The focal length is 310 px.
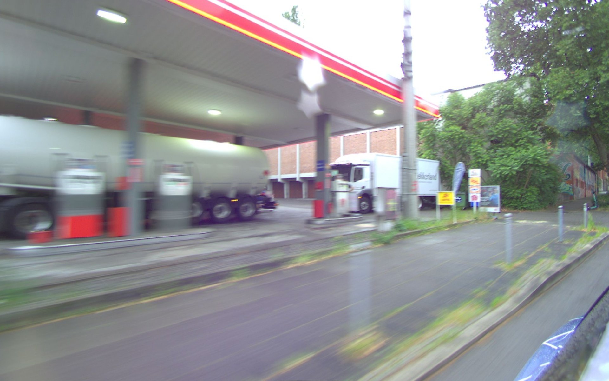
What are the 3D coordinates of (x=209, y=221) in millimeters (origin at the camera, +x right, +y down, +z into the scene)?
(-3938, 1424, 13630)

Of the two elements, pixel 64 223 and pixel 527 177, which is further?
pixel 527 177

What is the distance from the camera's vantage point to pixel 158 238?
27.0ft

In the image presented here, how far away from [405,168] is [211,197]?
752 centimetres

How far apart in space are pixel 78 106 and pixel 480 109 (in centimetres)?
2805

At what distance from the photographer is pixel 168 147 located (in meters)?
11.6

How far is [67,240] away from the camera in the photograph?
23.5 feet

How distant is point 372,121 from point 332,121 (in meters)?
1.92

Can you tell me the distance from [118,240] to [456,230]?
9.90 m

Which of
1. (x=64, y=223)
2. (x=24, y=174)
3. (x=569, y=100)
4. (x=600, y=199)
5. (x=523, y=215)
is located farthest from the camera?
(x=600, y=199)

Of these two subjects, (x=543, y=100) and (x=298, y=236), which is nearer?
(x=298, y=236)

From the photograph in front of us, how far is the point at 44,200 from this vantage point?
8.90 meters

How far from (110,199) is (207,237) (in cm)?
355

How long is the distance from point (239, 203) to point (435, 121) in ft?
70.3

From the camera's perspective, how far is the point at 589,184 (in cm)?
4655

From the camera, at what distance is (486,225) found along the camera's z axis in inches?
453

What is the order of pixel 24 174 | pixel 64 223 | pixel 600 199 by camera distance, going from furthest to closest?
pixel 600 199, pixel 24 174, pixel 64 223

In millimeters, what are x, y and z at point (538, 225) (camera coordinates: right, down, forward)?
(8946, 1385, 11829)

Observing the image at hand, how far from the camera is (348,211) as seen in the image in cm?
1714

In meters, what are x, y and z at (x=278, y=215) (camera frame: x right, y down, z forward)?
(-1.17, 1.44, 16.53)

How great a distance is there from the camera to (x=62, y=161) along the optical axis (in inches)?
294

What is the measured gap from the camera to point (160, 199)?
875 cm

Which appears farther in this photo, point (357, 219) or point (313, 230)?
point (357, 219)
